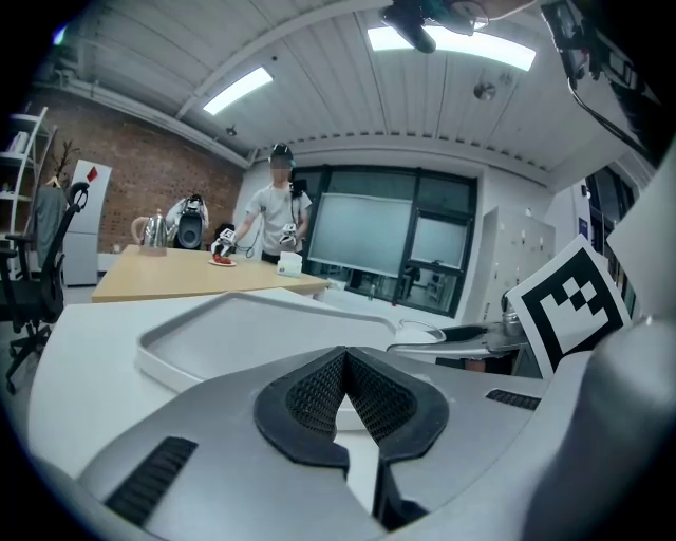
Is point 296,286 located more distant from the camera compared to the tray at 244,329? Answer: yes
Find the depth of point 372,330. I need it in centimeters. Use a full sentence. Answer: The camera sees point 372,330 at a depth of 34.0cm.
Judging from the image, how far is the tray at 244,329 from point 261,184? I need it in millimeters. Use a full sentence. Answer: The distance separating the tray at 244,329 and point 261,184 is roughly 3583mm.
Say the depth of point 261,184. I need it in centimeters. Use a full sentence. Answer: In camera coordinates, point 261,184 has a depth of 289.5cm.
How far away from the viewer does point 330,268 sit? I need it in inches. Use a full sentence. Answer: The range from the camera to point 330,268 is 108.6in.
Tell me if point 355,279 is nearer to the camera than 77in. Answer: no
